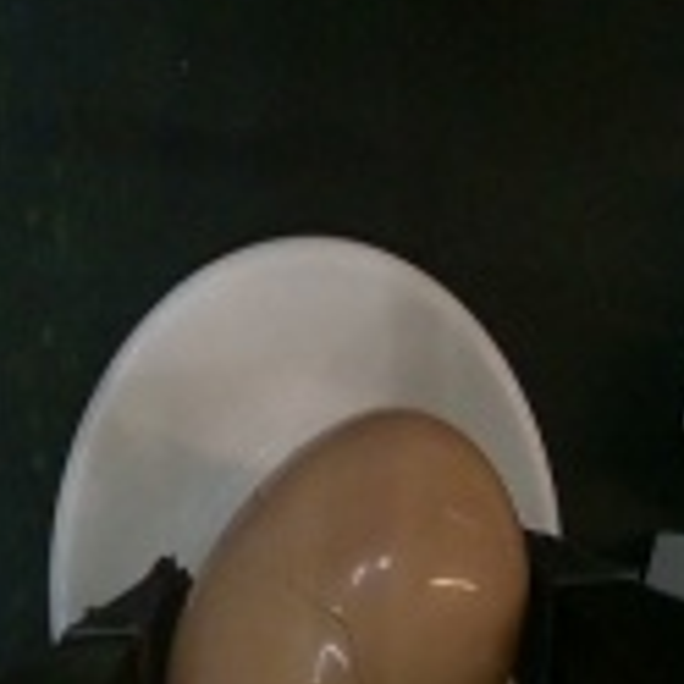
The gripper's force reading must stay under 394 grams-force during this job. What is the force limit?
The force limit is 394 grams-force.
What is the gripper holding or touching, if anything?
A shiny brown egg sits between its jaws, appearing to touch them.
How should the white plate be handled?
Lift it by the rim and keep it level so nothing slides off.
The point at (2, 151) and the small flat round white plate at (195, 427): distance? Measure in inches.
2.3 in.
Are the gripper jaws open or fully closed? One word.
Open
From the camera, how far is the small flat round white plate at (195, 427)? Measure in inches.
6.8 in.
